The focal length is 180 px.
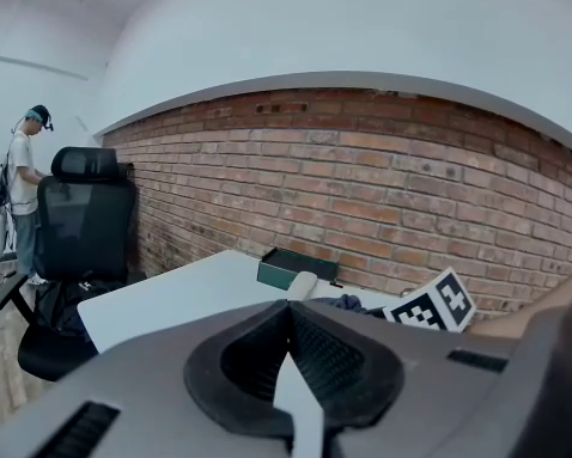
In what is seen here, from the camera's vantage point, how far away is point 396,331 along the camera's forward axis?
70mm

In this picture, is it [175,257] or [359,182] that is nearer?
[359,182]

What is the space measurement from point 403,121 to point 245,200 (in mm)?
664

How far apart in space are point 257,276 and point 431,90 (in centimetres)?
79.6

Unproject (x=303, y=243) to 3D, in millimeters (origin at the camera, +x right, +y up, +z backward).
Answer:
(65, -54, -673)

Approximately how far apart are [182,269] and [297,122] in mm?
670

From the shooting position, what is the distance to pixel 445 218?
0.470 metres

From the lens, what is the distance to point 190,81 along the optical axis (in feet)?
1.989

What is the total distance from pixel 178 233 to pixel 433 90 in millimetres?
1296

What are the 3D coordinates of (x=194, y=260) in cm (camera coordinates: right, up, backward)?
(-50.2, -17.8, -93.4)

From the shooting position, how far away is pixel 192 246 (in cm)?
92.7

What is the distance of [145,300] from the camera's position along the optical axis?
1.244 ft

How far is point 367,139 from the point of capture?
52.5 centimetres

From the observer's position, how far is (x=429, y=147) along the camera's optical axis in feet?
1.487

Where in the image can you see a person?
[22,197]

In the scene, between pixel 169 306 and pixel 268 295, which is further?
pixel 268 295

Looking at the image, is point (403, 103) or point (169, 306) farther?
point (403, 103)

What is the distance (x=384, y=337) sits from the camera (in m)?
0.067
